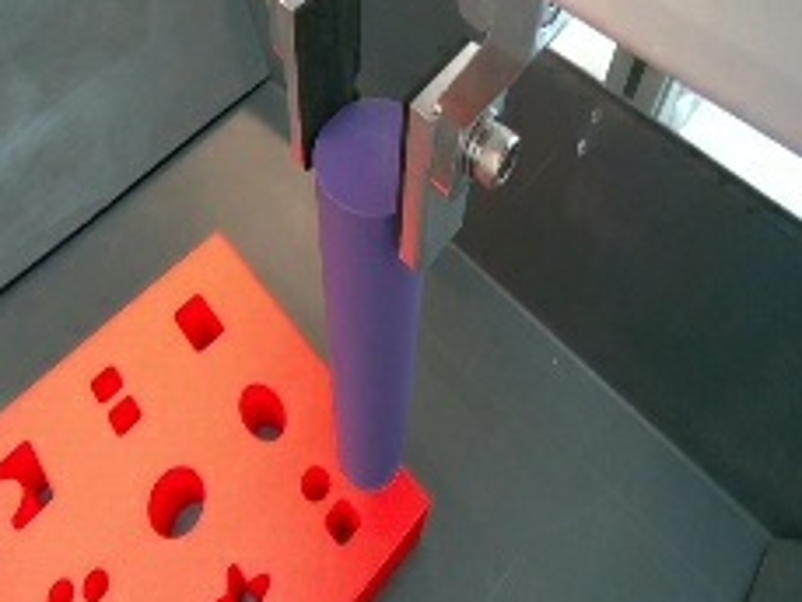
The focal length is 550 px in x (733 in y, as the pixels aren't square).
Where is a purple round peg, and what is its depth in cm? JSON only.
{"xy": [372, 295], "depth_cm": 15.8}
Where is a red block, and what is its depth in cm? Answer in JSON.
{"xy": [120, 530], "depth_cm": 33.6}
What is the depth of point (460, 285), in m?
0.477
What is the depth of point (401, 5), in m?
0.414
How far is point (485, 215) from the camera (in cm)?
44.9
